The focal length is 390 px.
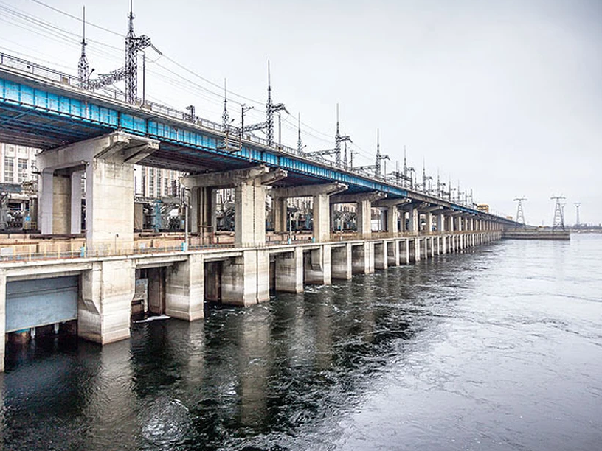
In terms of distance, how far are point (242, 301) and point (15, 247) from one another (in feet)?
71.1

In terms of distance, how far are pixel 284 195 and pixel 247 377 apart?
46.3m

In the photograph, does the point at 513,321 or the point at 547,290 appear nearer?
the point at 513,321

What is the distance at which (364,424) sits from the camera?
16755 millimetres

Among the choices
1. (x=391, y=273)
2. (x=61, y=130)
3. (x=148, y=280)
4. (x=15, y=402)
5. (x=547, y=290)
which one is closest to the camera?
(x=15, y=402)

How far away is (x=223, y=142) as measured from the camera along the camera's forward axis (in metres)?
39.3

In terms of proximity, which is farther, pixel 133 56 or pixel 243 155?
pixel 243 155

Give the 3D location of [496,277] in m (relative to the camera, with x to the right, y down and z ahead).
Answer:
(32.60, 8.69, 64.52)

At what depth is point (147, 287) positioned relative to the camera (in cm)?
3758

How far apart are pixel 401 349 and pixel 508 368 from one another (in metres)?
6.67

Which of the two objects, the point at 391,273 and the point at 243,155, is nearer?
the point at 243,155

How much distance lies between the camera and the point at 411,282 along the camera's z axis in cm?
5983

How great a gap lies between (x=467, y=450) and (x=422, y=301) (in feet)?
103

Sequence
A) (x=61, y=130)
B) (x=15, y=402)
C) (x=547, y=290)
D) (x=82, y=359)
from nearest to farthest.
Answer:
(x=15, y=402)
(x=82, y=359)
(x=61, y=130)
(x=547, y=290)

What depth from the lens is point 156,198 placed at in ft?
251

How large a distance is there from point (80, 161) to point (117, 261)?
9.89 m

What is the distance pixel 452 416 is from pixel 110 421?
15080 millimetres

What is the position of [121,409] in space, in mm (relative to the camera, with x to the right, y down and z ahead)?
(-8308, 8520, 18149)

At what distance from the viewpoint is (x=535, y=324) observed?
110 ft

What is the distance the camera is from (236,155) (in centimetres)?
4148

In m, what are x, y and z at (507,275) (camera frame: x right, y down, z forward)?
(36.17, 8.70, 67.48)

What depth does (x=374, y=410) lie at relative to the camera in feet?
58.9

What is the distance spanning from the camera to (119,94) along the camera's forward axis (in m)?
30.3
